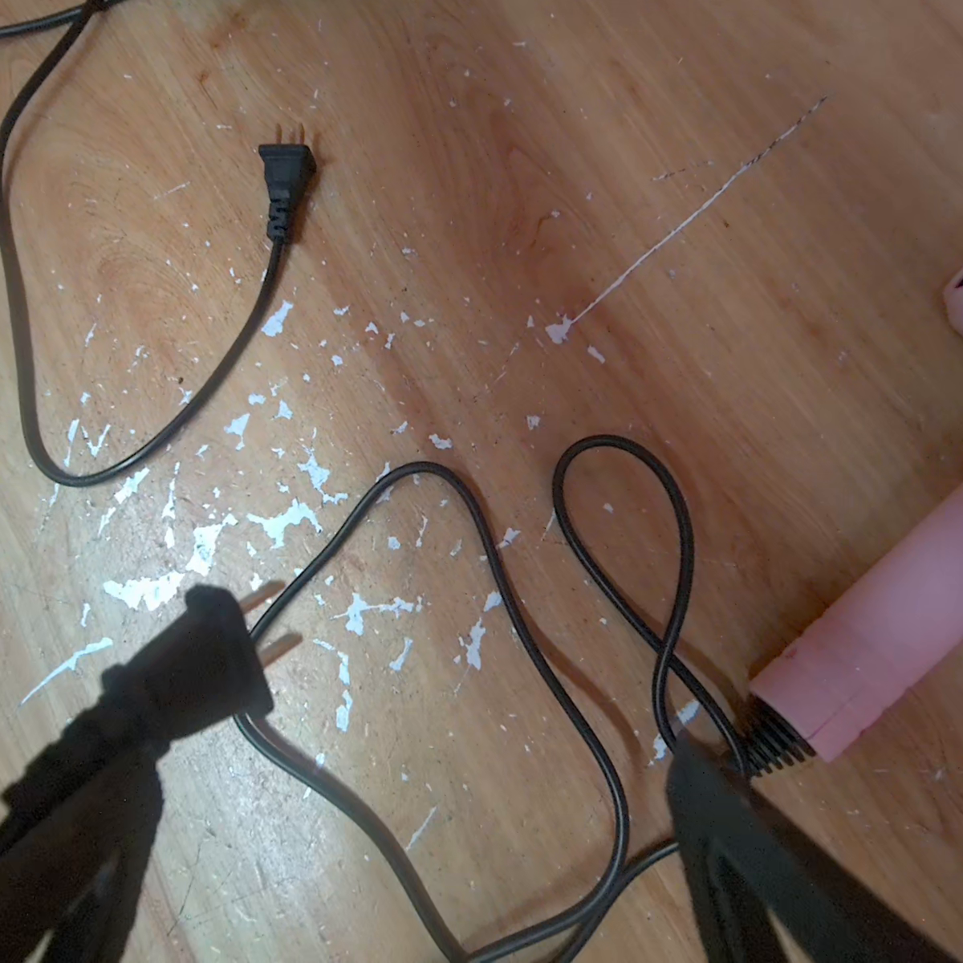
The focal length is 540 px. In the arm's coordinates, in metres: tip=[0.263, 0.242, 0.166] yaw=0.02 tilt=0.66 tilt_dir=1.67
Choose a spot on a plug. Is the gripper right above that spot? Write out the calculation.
Plug: pixel (290, 158)
Going straight down, the gripper lands at: (439, 659)
Error right in the picture ≈ -0.074 m
Error up in the picture ≈ 0.228 m
Picture right, in the arm's axes = (cos(yaw), sin(yaw)) = (cos(0.02), sin(0.02)) = (1.000, 0.020)
Picture up, in the arm's axes = (-sin(yaw), cos(yaw)) = (-0.020, 1.000)
Move = error right * picture right + error up * picture up = -0.074 * (1.000, 0.020) + 0.228 * (-0.020, 1.000) = (-0.079, 0.227) m
Target = tip + move = (0.263, 0.242) + (-0.079, 0.227) = (0.184, 0.469) m
Distance to move = sqrt((-0.079)^2 + 0.227^2) = 0.240 m
Lined up (within 0.02 m)? 0.240 >= 0.02, so no
